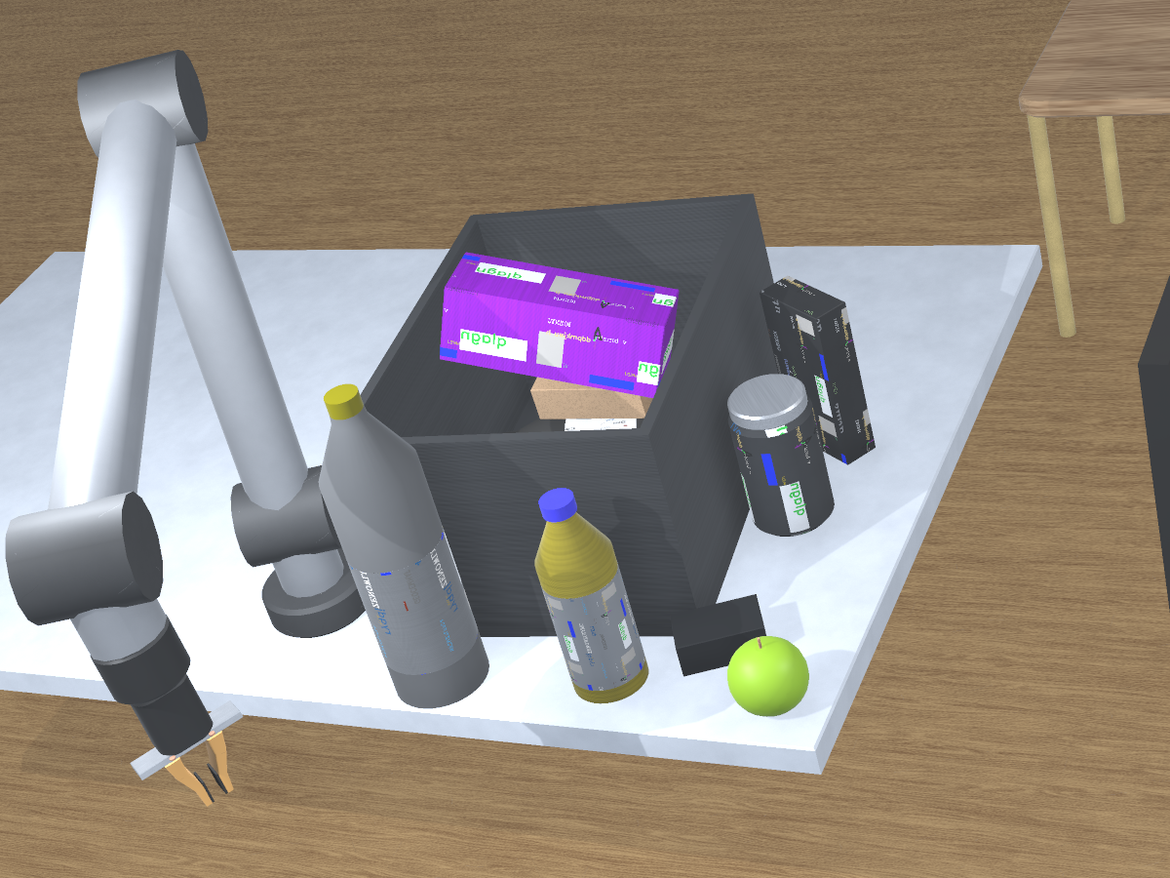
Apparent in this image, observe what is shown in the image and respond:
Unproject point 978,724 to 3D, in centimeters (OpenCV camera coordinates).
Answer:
(55.3, 40.1, 317.6)

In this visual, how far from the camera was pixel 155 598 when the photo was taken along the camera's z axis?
1619 mm

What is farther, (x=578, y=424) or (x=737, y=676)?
(x=578, y=424)

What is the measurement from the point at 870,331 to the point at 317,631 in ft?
2.163

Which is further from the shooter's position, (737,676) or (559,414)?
(559,414)

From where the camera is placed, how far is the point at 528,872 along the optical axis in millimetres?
3150

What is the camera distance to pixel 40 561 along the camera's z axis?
158.4 centimetres

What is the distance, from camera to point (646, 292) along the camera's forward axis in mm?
2069

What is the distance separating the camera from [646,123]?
5023mm

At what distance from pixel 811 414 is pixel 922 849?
114.5 cm

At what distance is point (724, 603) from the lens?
6.494ft

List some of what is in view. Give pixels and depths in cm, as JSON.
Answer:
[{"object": "bottle", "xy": [588, 604], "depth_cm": 189.8}]

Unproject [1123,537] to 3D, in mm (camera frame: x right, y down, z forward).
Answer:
(820, 149, 3437)

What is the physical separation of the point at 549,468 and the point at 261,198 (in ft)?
11.090

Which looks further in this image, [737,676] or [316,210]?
[316,210]

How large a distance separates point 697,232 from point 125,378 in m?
0.709

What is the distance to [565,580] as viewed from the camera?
1.885m

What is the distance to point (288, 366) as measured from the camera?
2.589 metres
